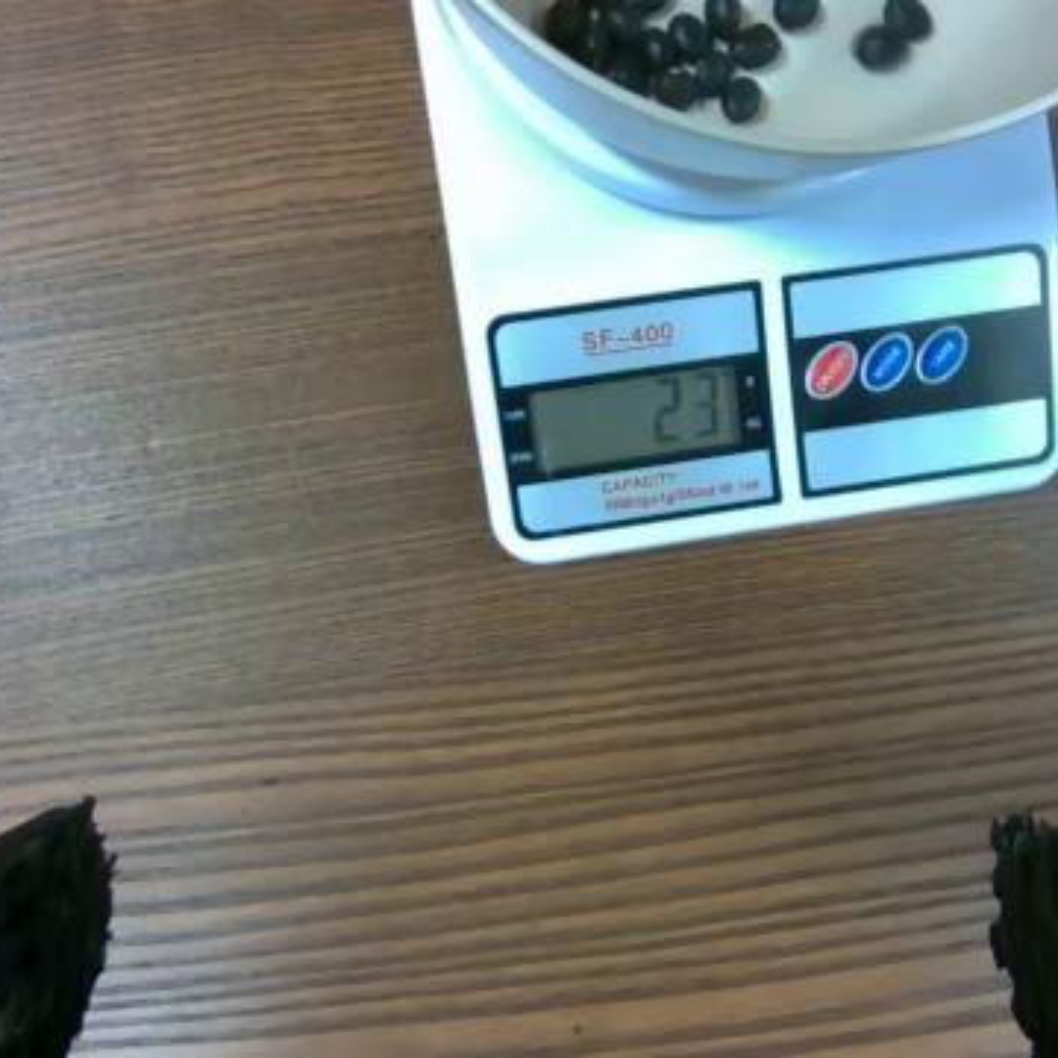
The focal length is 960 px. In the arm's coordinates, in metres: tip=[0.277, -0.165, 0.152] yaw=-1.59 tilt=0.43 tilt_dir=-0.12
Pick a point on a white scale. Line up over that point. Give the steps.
White scale: pixel (768, 365)
Spot straight below the gripper: (536, 637)
Offset right in the image ≈ 0.057 m
Offset up in the image ≈ 0.071 m
Image right, in the arm's axes = (cos(yaw), sin(yaw)) = (cos(-1.59), sin(-1.59)) = (-0.019, -1.000)
Image up, in the arm's axes = (-sin(yaw), cos(yaw)) = (1.000, -0.019)
Move = offset right * image right + offset up * image up = 0.057 * (-0.019, -1.000) + 0.071 * (1.000, -0.019) = (0.070, -0.058) m
Target = tip + move = (0.277, -0.165) + (0.070, -0.058) = (0.347, -0.223) m
Length of the move = sqrt(0.070^2 + (-0.058)^2) = 0.091 m
Already lined up (within 0.02 m)? 0.091 >= 0.02, so no
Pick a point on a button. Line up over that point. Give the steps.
Button: pixel (944, 348)
Spot straight below the gripper: (536, 637)
Offset right in the image ≈ 0.102 m
Offset up in the image ≈ 0.077 m
Image right, in the arm's axes = (cos(yaw), sin(yaw)) = (cos(-1.59), sin(-1.59)) = (-0.019, -1.000)
Image up, in the arm's axes = (-sin(yaw), cos(yaw)) = (1.000, -0.019)
Move = offset right * image right + offset up * image up = 0.102 * (-0.019, -1.000) + 0.077 * (1.000, -0.019) = (0.075, -0.103) m
Target = tip + move = (0.277, -0.165) + (0.075, -0.103) = (0.352, -0.268) m
Length of the move = sqrt(0.075^2 + (-0.103)^2) = 0.127 m
Already lined up (within 0.02 m)? 0.127 >= 0.02, so no
